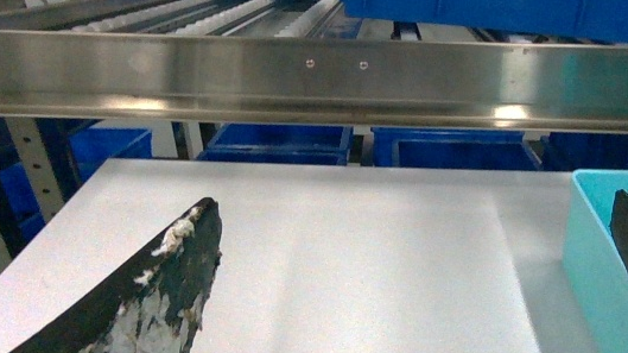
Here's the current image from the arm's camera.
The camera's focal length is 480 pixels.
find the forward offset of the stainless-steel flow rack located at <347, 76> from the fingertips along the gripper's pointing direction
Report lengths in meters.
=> 0.369
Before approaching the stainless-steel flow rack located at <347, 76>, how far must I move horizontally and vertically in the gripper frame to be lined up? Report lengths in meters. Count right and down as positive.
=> (-0.041, 0.158)
